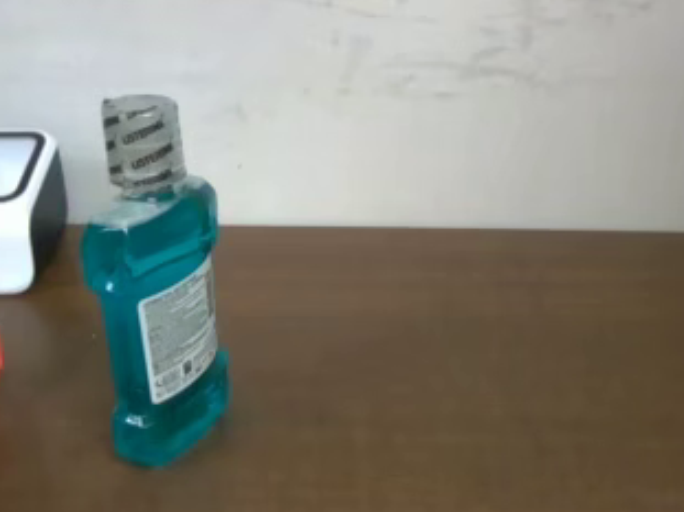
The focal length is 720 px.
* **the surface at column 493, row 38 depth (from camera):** 0.566 m
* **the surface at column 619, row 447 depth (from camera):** 0.371 m
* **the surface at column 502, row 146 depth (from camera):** 0.603 m
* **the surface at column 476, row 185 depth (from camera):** 0.620 m
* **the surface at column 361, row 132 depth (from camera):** 0.601 m
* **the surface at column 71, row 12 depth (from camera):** 0.565 m
